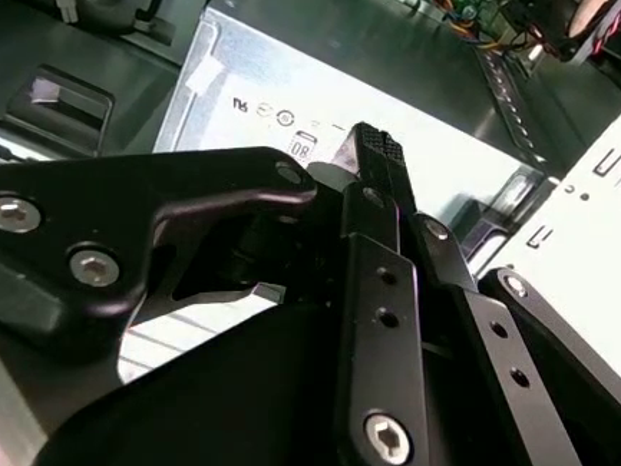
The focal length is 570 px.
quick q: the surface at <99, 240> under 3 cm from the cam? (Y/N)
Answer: N.
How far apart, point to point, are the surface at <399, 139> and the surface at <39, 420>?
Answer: Approximately 168 mm.
